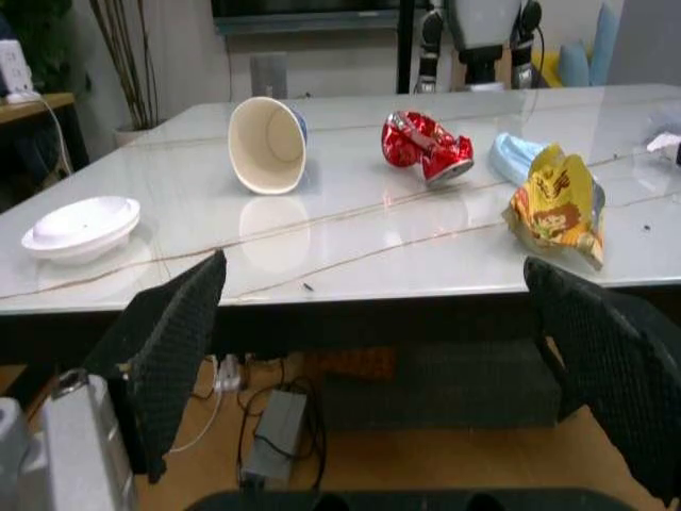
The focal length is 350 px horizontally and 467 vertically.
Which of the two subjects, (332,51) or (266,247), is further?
(332,51)

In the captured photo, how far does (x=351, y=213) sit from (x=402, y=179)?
0.104 m

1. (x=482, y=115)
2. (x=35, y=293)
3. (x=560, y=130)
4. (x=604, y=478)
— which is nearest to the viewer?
(x=35, y=293)

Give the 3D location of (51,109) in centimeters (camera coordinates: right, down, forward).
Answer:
(-112.1, -42.0, 132.1)

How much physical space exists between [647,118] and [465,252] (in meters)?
0.600

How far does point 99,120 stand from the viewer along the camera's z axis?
8.063 feet

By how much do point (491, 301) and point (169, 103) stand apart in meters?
2.670

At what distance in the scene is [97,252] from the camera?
0.295 metres

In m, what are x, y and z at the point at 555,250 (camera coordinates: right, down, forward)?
(0.176, -0.002, 0.275)

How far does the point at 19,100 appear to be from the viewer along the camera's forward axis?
1.267m

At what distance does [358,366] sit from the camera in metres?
1.099

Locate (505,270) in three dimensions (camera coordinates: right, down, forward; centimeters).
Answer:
(13.0, 1.0, 26.5)

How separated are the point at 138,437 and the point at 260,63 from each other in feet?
6.591

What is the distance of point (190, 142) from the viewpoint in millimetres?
604

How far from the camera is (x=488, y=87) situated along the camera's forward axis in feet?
3.219

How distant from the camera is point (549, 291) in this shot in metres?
0.110

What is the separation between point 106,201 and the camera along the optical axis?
1.084 ft

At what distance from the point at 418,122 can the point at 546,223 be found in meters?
0.191

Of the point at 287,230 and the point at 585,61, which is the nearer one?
the point at 287,230

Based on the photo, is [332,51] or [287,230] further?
[332,51]

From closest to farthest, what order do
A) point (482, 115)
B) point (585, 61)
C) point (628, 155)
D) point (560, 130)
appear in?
point (628, 155) < point (560, 130) < point (482, 115) < point (585, 61)

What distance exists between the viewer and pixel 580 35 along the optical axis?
7.522ft

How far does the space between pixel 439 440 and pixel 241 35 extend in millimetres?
2200
